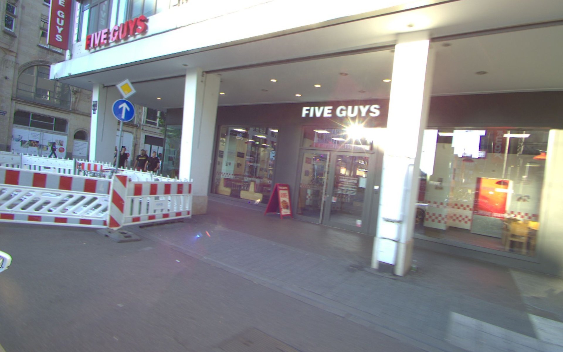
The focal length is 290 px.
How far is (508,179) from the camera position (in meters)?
10.9

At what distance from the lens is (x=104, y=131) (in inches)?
468

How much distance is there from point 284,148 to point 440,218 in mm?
6139

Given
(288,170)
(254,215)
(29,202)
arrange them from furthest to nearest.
1. (288,170)
2. (254,215)
3. (29,202)

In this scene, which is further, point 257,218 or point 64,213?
point 257,218

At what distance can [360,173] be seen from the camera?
26.8 metres

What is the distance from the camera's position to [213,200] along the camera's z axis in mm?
12602

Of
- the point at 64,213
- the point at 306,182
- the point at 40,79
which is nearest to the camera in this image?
the point at 64,213

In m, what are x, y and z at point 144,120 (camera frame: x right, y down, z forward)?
(-17.76, -7.81, 37.11)

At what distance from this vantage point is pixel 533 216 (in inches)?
412

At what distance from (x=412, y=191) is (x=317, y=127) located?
5.41 m

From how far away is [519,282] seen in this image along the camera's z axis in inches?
225

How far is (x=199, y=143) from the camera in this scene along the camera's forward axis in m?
8.54

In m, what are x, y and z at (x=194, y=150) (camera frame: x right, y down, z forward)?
(-2.57, -0.95, 8.42)

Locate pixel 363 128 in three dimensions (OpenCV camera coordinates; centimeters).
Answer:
(254, -168, 917)

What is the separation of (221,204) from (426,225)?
787 cm

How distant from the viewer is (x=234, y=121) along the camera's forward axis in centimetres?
1230

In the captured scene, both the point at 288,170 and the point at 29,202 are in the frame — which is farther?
the point at 288,170

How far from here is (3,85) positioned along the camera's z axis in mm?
26072

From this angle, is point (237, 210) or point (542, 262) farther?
point (237, 210)

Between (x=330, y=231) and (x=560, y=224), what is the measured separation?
533cm

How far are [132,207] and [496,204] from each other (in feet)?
41.5

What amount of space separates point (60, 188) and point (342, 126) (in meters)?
7.64
